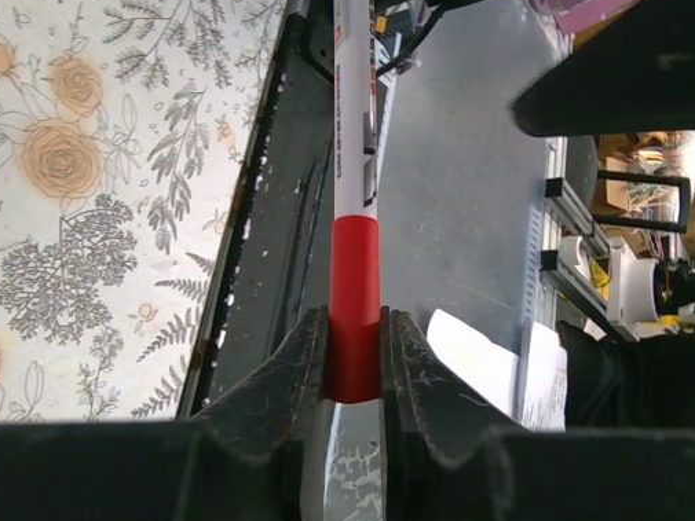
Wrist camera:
Input: Find the distance between the spot at (339, 507) and the camera. (in cm)
Output: 45.3 cm.
Input: which is nearer, the spot at (307, 182) or the spot at (26, 320)
Output: The spot at (26, 320).
Input: Which of the spot at (589, 61) and the spot at (445, 200) is at the front, depth-wise?
Output: The spot at (589, 61).
Input: how much further back is the spot at (478, 230) compared to the spot at (113, 127)
(in cm)
Output: 33.5 cm.
Input: Find the real distance, not the image one, between the spot at (26, 320) and the spot at (589, 61). (in cm)
Output: 26.7 cm.
Input: distance the spot at (113, 127) and the spot at (307, 182)
(in cm)
Output: 15.5 cm.
Input: Quick check: how far is the spot at (339, 507) from the spot at (445, 200) (cm)?
Output: 31.3 cm.
